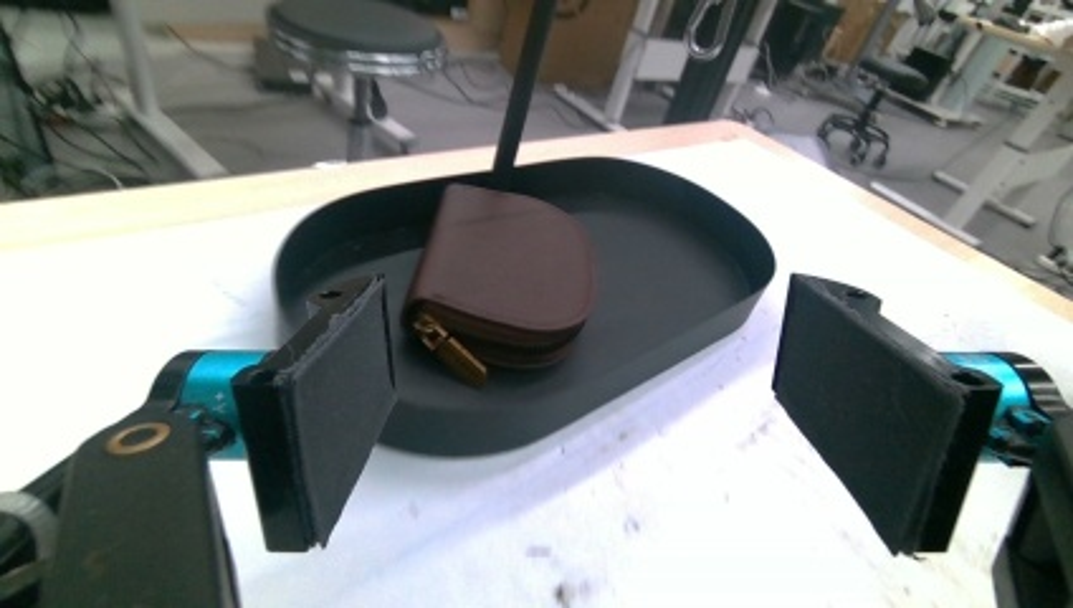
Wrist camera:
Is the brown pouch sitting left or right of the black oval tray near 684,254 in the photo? Left
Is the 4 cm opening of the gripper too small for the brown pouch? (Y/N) Y
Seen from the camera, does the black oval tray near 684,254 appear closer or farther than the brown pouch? Farther
